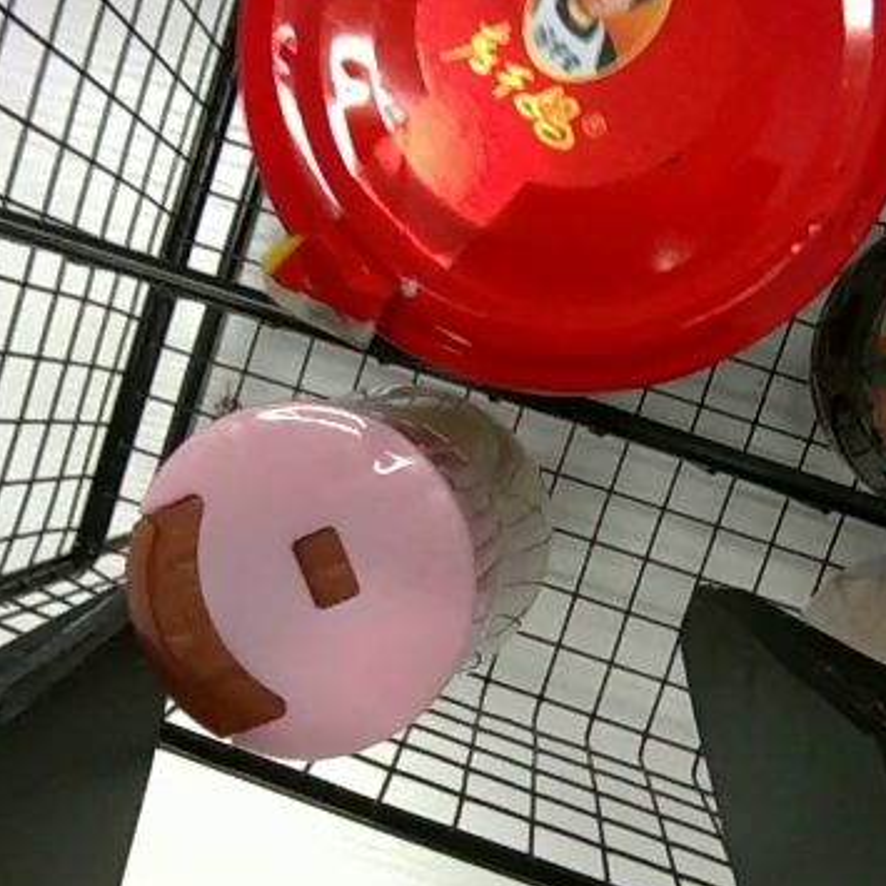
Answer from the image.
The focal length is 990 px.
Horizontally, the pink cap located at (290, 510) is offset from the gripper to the left.
